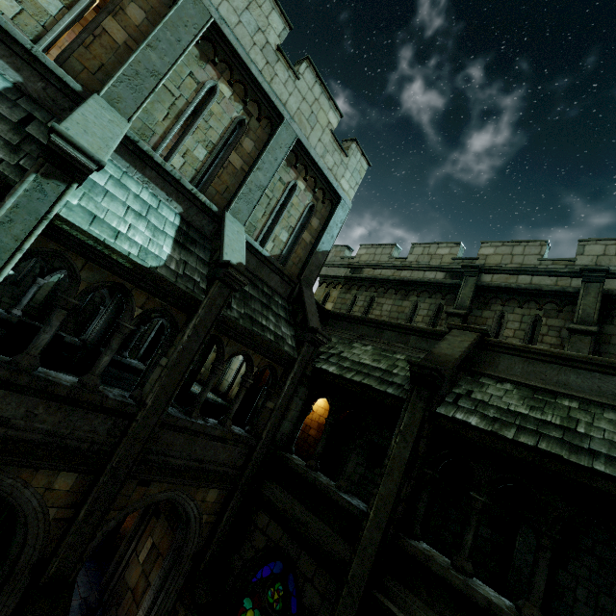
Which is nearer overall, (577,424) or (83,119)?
(83,119)

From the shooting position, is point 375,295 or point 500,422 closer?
point 500,422

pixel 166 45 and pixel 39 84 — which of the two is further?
pixel 166 45

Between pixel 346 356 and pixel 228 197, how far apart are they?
5.41m

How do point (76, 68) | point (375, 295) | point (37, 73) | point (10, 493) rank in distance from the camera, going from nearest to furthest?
point (10, 493) → point (37, 73) → point (76, 68) → point (375, 295)

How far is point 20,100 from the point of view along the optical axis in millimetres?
4984

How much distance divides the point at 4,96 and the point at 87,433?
5.57 metres

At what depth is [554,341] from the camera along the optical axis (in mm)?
9570

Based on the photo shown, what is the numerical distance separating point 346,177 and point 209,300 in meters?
7.22

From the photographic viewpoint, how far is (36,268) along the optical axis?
57.2ft

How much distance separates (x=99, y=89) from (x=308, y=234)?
20.3 feet

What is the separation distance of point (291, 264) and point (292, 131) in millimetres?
3852

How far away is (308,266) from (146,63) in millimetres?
6202

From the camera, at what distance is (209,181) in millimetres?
7652

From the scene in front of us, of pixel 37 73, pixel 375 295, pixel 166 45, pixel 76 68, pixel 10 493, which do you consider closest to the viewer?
pixel 10 493

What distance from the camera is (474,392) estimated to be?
6.73 m

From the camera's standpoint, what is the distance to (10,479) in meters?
4.80

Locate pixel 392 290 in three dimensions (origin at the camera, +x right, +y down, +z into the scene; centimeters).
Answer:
(389, -82, 1423)

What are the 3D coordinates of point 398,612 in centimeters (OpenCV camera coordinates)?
(150, 503, 509)

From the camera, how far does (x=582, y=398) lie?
598 centimetres

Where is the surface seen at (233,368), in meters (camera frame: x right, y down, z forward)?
(-3.99, 3.22, 16.48)

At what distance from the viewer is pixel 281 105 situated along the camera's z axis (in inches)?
338

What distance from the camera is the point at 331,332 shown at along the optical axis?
34.3 feet
